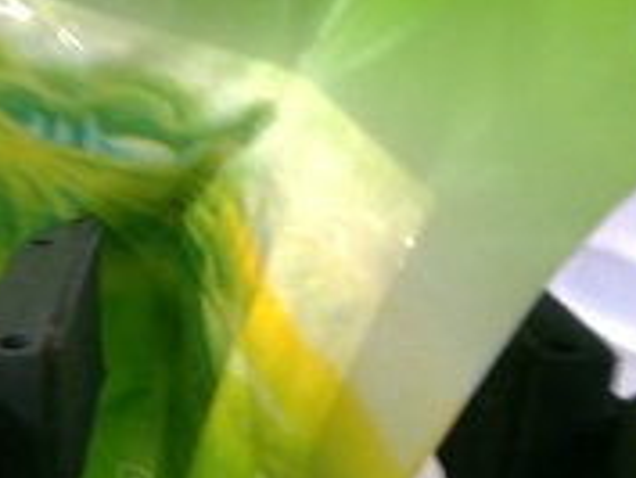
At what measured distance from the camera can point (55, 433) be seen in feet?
0.242

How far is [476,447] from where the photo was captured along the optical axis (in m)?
0.091

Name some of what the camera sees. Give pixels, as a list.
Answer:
- bag [231,185]

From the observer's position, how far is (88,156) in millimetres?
127

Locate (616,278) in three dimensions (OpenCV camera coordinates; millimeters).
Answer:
(93, 13, 269)

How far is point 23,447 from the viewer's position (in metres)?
0.073

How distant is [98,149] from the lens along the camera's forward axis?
12.6 centimetres

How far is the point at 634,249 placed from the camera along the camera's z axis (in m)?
0.272

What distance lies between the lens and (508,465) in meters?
0.086

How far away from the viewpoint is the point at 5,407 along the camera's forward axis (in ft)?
0.235
